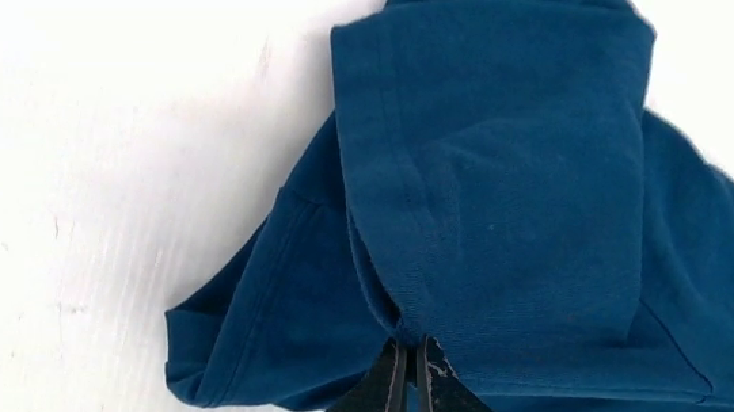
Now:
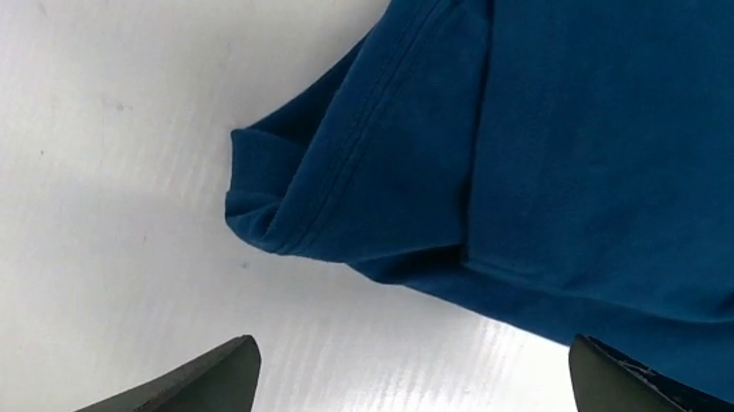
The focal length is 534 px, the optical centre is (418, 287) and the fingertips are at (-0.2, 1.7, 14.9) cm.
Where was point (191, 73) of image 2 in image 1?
[129, 276]
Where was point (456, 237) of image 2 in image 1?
[348, 371]
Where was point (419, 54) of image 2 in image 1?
[298, 246]
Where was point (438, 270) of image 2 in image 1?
[340, 398]
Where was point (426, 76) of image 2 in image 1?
[300, 264]
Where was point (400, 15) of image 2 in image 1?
[280, 221]
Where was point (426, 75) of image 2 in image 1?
[300, 263]
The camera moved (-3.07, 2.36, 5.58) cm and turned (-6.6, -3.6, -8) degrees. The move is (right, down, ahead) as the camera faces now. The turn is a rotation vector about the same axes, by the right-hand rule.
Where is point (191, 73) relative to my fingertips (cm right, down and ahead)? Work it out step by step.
Same point in image 1: (129, 276)
Lens distortion: small
Corrected for the turn = (129, 276) rotated by (6.6, 3.6, 8) degrees = (176, 178)
Shift in y = 178 - 73 = 105 px
Pixels from centre = 178 - 287 = -109 px
Depth = (focal length * move down - pixels from centre * move ahead) / shift = (534 * 2.36 - (-109) * 5.58) / 105 = (1260.24 - (-608.22)) / 105 = 1868.46 / 105 = 17.8 cm
Right of the camera = (x - centre x) * depth / focal length = (191 - 418) * 17.8 / 534 = -7.6 cm
Down from the camera = (y - centre y) * depth / focal length = (73 - 287) * 17.8 / 534 = -7.1 cm
Offset = (right, down, depth) - fingertips = (-7.6, -7.1, 17.8) - (-0.2, 1.7, 14.9) = (-7.4, -8.8, 2.9) cm
Would the fingertips close on that exact spot? no
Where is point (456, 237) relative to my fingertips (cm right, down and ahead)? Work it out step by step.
Same point in image 1: (348, 371)
Lens distortion: small
Corrected for the turn = (348, 371) rotated by (6.6, 3.6, 8) degrees = (376, 301)
Shift in x = 376 - 456 = -80 px
Pixels from centre = 376 - 418 = -42 px
Depth = (focal length * move right - pixels from centre * move ahead) / shift = (534 * (-3.07) - (-42) * 5.58) / (-80) = (-1639.38 - (-234.36)) / (-80) = -1405.02 / (-80) = 17.6 cm
Right of the camera = (x - centre x) * depth / focal length = (456 - 418) * 17.6 / 534 = 1.3 cm
Down from the camera = (y - centre y) * depth / focal length = (237 - 287) * 17.6 / 534 = -1.6 cm
Offset = (right, down, depth) - fingertips = (1.3, -1.6, 17.6) - (-0.2, 1.7, 14.9) = (1.5, -3.3, 2.7) cm
Would the fingertips close on that exact spot? no
